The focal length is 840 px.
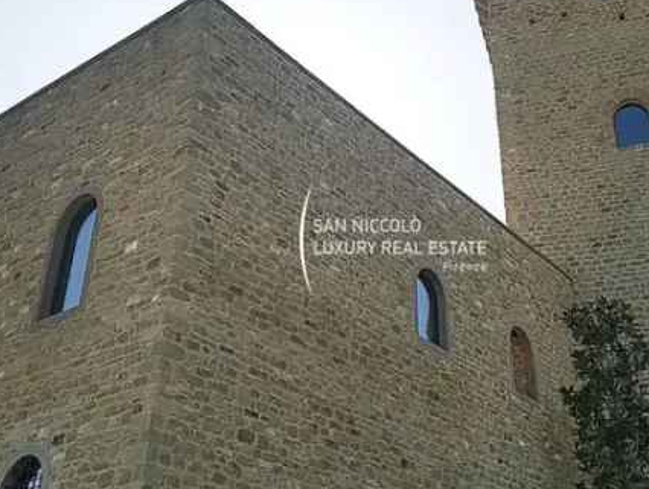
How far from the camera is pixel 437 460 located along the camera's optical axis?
1014cm

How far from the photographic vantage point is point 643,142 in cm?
1566

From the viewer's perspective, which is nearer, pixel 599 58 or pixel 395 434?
pixel 395 434

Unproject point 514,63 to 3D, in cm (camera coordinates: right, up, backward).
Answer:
(402, 385, -1759)

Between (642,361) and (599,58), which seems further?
(599,58)

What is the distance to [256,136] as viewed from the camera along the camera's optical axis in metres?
9.51

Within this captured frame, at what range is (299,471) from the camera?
823 cm

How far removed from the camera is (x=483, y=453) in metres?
11.0

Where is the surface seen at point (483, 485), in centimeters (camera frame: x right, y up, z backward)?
(205, -311, -1077)

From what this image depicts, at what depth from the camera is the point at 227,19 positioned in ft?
32.1

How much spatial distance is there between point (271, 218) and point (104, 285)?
6.19 feet

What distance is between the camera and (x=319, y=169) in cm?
1027

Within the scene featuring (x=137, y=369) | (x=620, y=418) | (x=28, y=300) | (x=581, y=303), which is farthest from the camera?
(x=581, y=303)

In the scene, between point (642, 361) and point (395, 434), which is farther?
point (642, 361)

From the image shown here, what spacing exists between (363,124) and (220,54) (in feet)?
8.64

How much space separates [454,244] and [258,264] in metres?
4.38

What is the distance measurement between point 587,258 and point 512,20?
6.04m

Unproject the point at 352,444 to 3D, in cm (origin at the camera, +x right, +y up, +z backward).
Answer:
(31, -213, -902)

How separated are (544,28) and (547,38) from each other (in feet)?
1.09

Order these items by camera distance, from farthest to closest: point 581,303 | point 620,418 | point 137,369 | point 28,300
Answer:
point 581,303 → point 620,418 → point 28,300 → point 137,369

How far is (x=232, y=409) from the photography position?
7830 mm

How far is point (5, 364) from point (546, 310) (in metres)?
8.50

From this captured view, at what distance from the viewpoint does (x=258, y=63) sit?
32.8 ft
